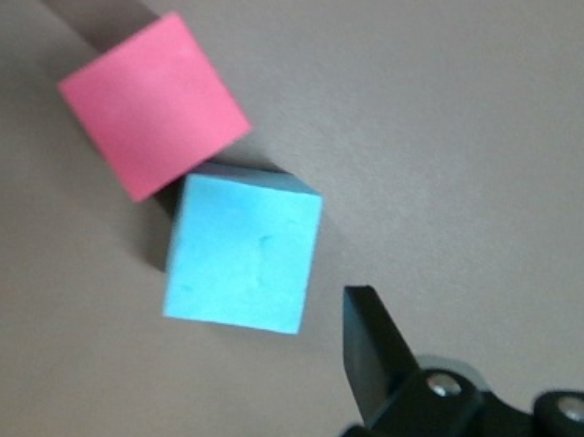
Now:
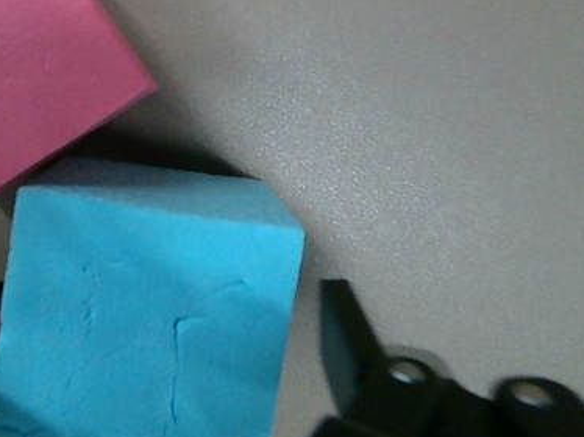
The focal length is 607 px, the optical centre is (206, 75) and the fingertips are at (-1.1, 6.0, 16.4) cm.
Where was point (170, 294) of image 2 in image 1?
[258, 225]
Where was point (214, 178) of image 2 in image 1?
[269, 173]
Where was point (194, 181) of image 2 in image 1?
[259, 174]
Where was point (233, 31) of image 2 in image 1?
[279, 90]
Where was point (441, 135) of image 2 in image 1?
[395, 151]
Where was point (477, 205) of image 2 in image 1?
[415, 191]
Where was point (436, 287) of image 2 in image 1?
[392, 239]
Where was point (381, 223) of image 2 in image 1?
[361, 201]
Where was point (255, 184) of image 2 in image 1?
[291, 177]
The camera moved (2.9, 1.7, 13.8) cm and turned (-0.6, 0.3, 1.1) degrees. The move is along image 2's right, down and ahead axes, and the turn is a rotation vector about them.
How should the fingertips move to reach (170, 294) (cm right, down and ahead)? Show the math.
Same point in image 1: (258, 225)
Lens distortion: small
Without the rotation = (258, 225) rotated by (0.6, -0.3, -1.1) degrees = (257, 217)
Parallax in x = 257 - 170 = 87 px
Pixels from centre = 257 - 206 = 51 px
Depth = (focal length * move right - pixels from centre * move ahead) / parallax = (607 * 2.9 - 51 * 13.8) / 87 = (1760.3 - 703.8) / 87 = 1056.5 / 87 = 12.1 cm
Right of the camera = (x - centre x) * depth / focal length = (170 - 206) * 12.1 / 607 = -0.7 cm
Down from the camera = (y - centre y) * depth / focal length = (294 - 75) * 12.1 / 607 = 4.4 cm
From the fingertips = (right, down, depth) - fingertips = (-0.7, 4.4, 12.1) - (-1.1, 6.0, 16.4) = (0.4, -1.6, -4.3) cm
Would the fingertips close on that exact spot? no
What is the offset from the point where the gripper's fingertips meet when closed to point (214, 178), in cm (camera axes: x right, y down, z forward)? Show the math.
Same point in image 1: (269, 173)
Lens distortion: small
Without the rotation = (269, 173) rotated by (0.6, -0.3, -1.1) degrees = (267, 165)
Parallax in x = 267 - 214 = 53 px
Pixels from centre = 267 - 206 = 61 px
Depth = (focal length * move right - pixels from centre * move ahead) / parallax = (607 * 2.9 - 61 * 13.8) / 53 = (1760.3 - 841.8) / 53 = 918.5 / 53 = 17.3 cm
Right of the camera = (x - centre x) * depth / focal length = (214 - 206) * 17.3 / 607 = 0.2 cm
Down from the camera = (y - centre y) * depth / focal length = (178 - 75) * 17.3 / 607 = 2.9 cm
From the fingertips = (right, down, depth) - fingertips = (0.2, 2.9, 17.3) - (-1.1, 6.0, 16.4) = (1.3, -3.1, 0.9) cm
Would the fingertips close on that exact spot? no
